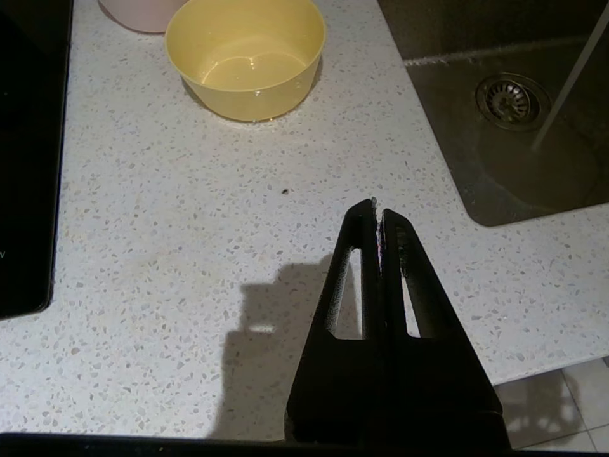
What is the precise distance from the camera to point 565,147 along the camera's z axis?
1.821 ft

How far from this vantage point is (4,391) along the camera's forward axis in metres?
0.253

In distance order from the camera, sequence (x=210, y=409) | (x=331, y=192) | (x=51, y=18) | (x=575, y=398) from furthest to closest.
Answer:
(x=575, y=398) → (x=51, y=18) → (x=331, y=192) → (x=210, y=409)

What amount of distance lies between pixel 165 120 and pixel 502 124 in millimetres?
472

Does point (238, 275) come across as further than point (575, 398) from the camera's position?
No

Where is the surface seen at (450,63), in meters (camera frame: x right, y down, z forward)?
(0.231, -0.261, 0.635)

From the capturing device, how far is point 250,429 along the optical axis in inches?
9.30

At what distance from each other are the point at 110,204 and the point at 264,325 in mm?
143

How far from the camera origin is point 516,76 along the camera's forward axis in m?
0.618

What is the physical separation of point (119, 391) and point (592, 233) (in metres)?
0.332

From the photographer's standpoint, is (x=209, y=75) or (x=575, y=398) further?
(x=575, y=398)

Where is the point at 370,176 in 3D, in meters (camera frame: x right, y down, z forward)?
(0.049, -0.039, 0.306)

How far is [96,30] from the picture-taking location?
37.2 centimetres

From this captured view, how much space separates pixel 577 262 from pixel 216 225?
25.4cm

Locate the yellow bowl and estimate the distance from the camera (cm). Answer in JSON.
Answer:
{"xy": [246, 57], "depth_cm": 35.5}

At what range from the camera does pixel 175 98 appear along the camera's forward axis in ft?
1.114

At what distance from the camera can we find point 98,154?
319 millimetres

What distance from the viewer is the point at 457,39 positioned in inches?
24.59
